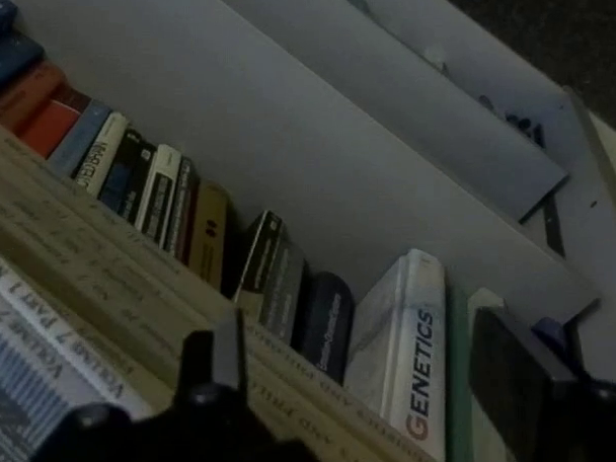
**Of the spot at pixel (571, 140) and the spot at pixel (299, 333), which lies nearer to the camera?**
spot at pixel (299, 333)

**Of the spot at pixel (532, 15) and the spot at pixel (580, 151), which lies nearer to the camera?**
spot at pixel (580, 151)

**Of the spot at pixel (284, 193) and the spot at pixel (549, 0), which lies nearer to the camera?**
spot at pixel (284, 193)

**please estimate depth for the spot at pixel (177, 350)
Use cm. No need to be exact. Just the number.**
17

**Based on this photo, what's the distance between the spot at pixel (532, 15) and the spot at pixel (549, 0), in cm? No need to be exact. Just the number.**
3

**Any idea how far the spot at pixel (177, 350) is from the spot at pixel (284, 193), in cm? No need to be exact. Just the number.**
45

